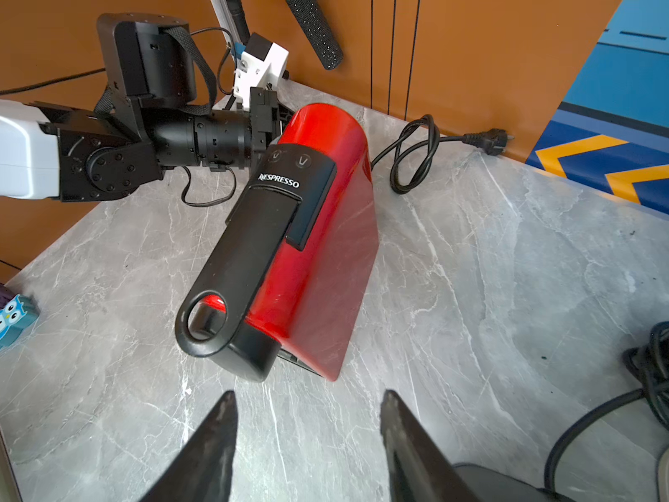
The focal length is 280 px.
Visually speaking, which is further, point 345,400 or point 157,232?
point 157,232

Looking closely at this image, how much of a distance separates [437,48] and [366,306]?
356mm

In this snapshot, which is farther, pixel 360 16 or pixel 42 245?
pixel 42 245

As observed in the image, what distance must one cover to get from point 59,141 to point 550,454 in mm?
487

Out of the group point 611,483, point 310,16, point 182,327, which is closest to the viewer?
point 182,327

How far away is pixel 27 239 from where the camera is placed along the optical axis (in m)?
0.46

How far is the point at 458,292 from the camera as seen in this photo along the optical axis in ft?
1.18

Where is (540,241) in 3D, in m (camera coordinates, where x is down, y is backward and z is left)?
(-0.012, -0.379, -0.257)

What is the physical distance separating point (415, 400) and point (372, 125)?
410 millimetres

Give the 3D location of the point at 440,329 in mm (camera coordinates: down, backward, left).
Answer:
(84, -340, -121)

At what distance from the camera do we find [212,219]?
44.9 centimetres

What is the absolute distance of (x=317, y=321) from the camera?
0.21 m

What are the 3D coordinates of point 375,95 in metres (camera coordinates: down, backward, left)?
(-0.272, -0.531, -0.075)

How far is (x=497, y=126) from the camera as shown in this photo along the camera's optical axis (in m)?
0.45

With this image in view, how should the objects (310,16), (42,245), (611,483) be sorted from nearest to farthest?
1. (611,483)
2. (310,16)
3. (42,245)

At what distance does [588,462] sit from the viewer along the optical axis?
27.7cm

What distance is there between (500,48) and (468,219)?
0.20 m

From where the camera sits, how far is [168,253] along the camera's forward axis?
42.7cm

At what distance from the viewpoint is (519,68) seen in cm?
37.8

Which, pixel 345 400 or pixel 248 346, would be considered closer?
pixel 248 346

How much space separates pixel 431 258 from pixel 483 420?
0.17 meters

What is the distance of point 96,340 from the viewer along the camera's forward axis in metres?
0.37

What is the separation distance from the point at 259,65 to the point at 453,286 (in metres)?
0.34
